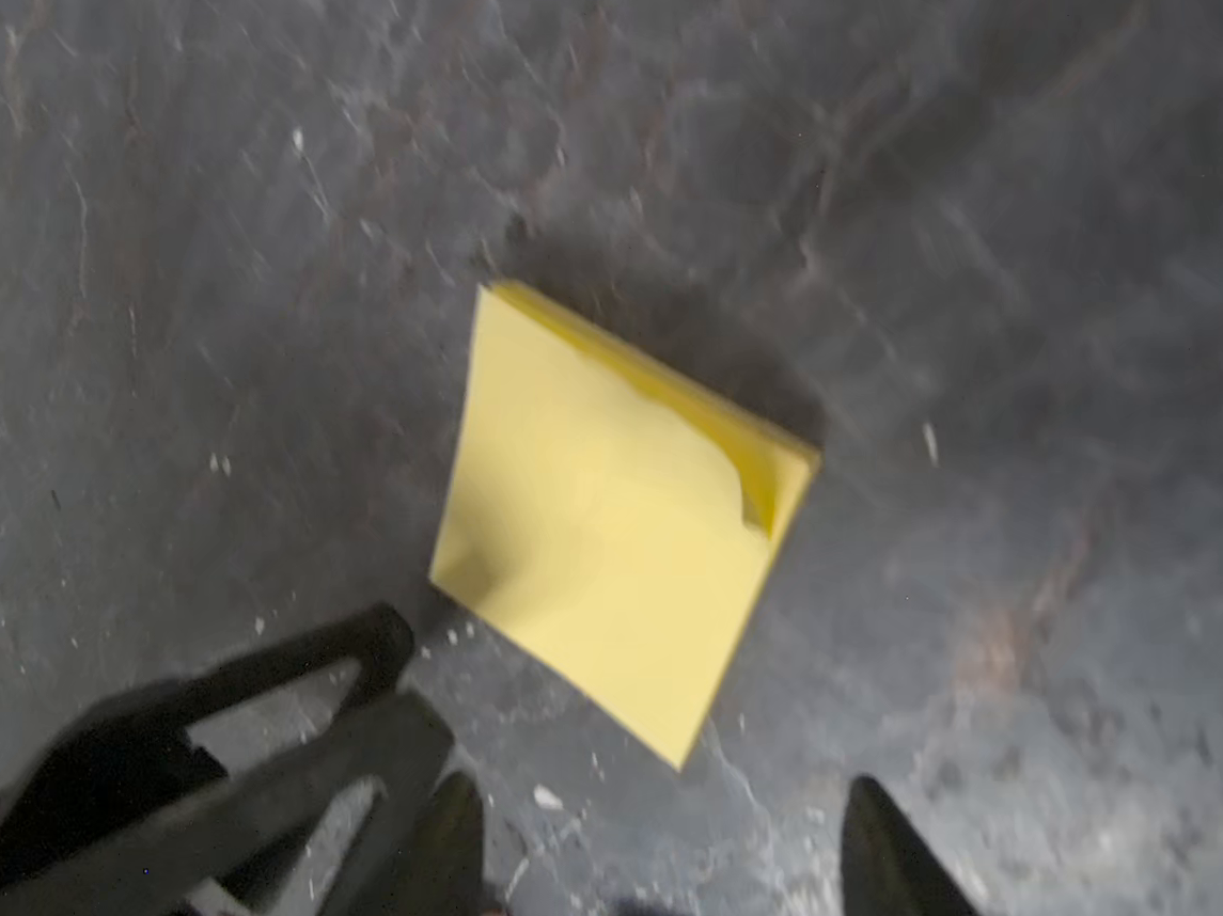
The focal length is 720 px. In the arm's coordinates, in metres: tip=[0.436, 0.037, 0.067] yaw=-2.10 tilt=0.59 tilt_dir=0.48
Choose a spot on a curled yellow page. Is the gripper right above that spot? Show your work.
Curled yellow page: at (624, 491)
Spot straight below the gripper: (821, 616)
Error right in the image: about -0.040 m
Error up in the image: about 0.022 m
Image right, in the arm's axes = (cos(yaw), sin(yaw)) = (cos(-2.10), sin(-2.10)) = (-0.505, -0.863)
Image up, in the arm's axes = (-sin(yaw), cos(yaw)) = (0.863, -0.505)
Move = error right * image right + error up * image up = -0.040 * (-0.505, -0.863) + 0.022 * (0.863, -0.505) = (0.039, 0.023) m
New position = tip + move = (0.436, 0.037) + (0.039, 0.023) = (0.475, 0.060) m
Distance to move = sqrt(0.039^2 + 0.023^2) = 0.045 m
Lined up (within 0.02 m)? 0.045 >= 0.02, so no
